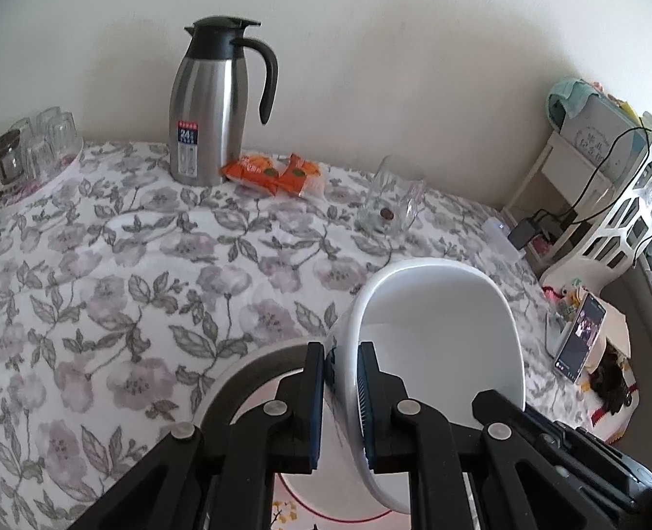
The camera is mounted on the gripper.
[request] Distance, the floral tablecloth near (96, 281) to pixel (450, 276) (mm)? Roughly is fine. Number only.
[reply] 382
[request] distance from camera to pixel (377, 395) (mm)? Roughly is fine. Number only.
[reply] 83
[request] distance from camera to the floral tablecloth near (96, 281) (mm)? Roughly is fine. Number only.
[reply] 292
